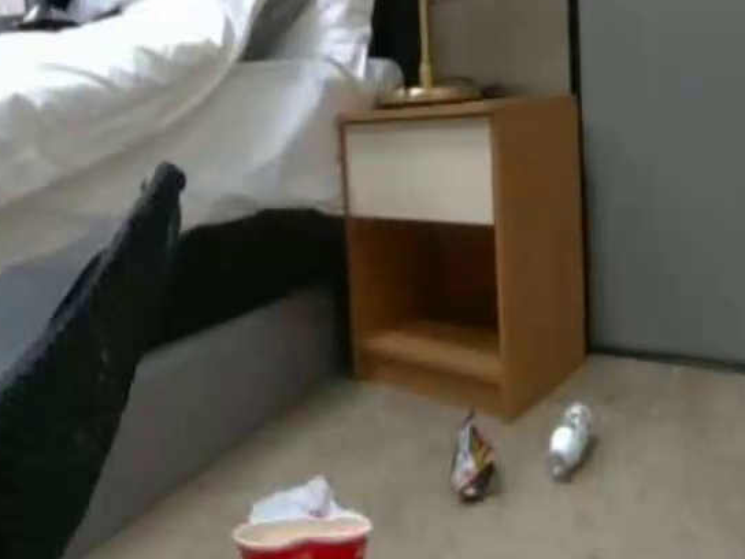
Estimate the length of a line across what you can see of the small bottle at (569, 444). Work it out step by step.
Physical span ≈ 11.7 cm
Endpoints: (552, 479), (588, 407)
Span in pixels = √((588 − 552)² + (479 − 407)²) = 80 px
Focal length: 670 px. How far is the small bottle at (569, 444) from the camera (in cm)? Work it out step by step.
Distance from the camera = focal length × physical span / span in pixels = 670 × 11.7 / 80 = 98.0 cm
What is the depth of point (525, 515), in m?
0.908
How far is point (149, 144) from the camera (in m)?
0.989
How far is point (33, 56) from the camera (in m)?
0.857
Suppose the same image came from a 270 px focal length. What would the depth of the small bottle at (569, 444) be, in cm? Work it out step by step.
Distance from the camera = focal length × physical span / span in pixels = 270 × 11.7 / 80 = 39.5 cm
